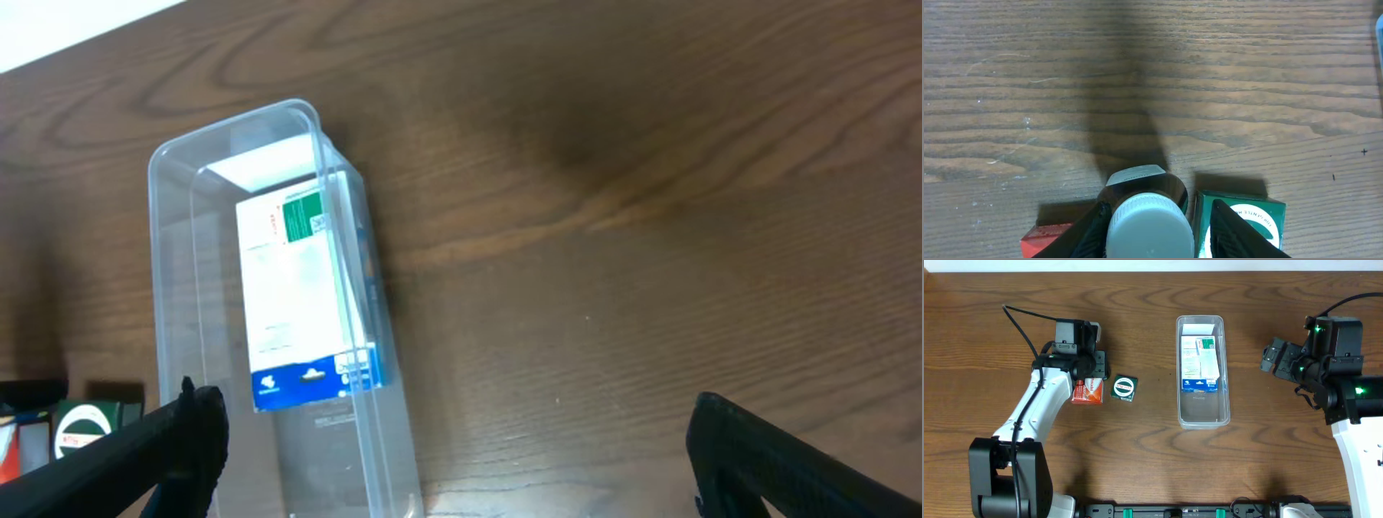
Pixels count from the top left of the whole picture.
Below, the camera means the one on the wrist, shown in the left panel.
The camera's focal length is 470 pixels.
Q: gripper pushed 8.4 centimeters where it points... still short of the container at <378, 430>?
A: yes
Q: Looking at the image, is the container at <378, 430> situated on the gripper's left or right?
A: left
